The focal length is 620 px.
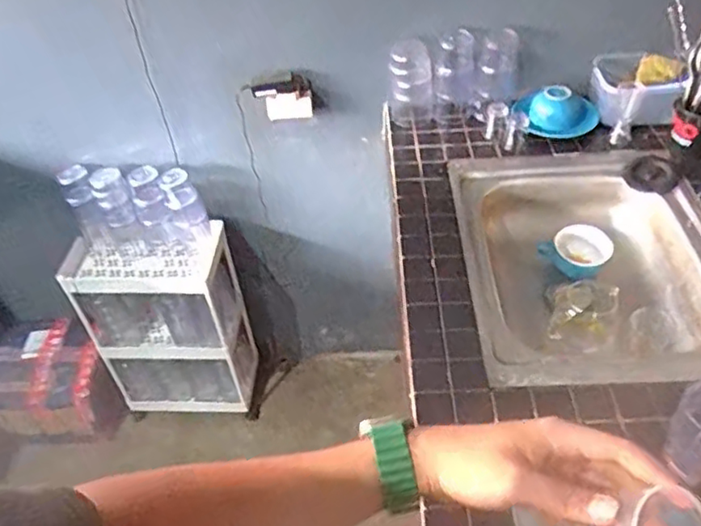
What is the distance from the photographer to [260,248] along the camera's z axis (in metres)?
1.694

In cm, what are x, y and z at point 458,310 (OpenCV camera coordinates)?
(15.9, 7.0, 92.0)

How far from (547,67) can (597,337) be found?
0.651 m

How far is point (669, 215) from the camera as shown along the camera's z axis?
42.82 inches

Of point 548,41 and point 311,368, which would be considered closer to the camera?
point 548,41

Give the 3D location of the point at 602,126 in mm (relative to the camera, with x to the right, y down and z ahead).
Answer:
(500, -270, 1234)

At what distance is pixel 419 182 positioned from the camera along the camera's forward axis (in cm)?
116.5

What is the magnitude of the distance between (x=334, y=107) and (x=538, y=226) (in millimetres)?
519

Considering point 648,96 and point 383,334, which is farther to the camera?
point 383,334

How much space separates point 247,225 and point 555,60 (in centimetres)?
85.1

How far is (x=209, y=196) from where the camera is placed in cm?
159.9

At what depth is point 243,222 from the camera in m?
1.633

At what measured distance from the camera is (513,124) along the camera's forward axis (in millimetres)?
1223

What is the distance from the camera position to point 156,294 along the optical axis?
59.90 inches

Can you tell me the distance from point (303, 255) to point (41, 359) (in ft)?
2.640

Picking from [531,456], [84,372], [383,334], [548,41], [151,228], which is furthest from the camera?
[383,334]

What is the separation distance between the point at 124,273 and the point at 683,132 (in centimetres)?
124.7

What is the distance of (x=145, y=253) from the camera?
1556 mm

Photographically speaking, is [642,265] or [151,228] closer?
[642,265]

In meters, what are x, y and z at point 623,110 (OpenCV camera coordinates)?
(0.525, -0.293, 1.197)

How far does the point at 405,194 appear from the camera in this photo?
1.154 m

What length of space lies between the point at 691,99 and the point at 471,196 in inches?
16.79

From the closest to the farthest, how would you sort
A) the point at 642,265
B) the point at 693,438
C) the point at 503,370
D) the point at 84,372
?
1. the point at 693,438
2. the point at 503,370
3. the point at 642,265
4. the point at 84,372
